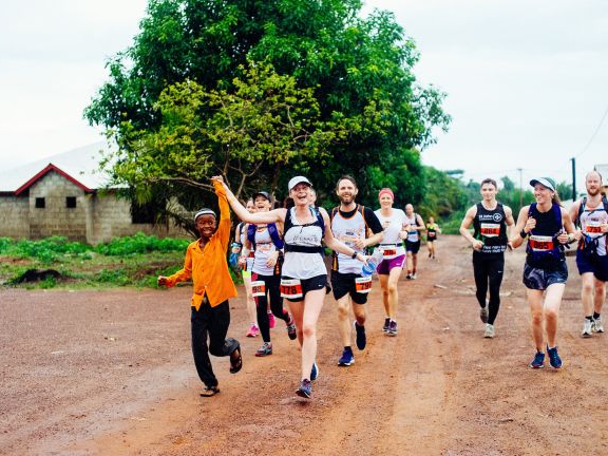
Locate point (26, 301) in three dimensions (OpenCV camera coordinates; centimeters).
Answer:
(-600, 159, 1601)

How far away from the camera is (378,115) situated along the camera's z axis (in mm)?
19812

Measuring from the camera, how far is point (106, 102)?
2301 centimetres

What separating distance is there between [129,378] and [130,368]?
1.73ft

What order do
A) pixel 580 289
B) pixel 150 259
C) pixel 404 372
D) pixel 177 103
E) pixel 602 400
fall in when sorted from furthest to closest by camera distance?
pixel 150 259 → pixel 177 103 → pixel 580 289 → pixel 404 372 → pixel 602 400

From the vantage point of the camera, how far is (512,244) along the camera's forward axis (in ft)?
29.0

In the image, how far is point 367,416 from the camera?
251 inches

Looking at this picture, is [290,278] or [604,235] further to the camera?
[604,235]

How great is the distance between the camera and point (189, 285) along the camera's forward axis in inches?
737

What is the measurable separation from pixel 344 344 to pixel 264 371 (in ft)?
3.28

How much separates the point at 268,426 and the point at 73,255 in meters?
23.6

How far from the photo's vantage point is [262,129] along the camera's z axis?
17947 millimetres

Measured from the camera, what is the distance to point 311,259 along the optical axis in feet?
24.1

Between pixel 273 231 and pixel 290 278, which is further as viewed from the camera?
pixel 273 231

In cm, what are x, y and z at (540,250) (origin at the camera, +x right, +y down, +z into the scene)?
(264, 25, 818)

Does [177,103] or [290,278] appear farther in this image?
[177,103]

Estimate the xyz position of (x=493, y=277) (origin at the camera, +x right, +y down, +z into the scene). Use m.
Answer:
(2.58, 0.67, 10.02)

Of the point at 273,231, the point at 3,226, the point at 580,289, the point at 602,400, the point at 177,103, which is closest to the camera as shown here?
the point at 602,400

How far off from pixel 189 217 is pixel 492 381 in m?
16.2

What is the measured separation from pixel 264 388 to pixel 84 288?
1222cm

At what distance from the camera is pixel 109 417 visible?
21.2 feet

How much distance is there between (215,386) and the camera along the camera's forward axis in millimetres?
7277

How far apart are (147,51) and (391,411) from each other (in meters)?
16.7
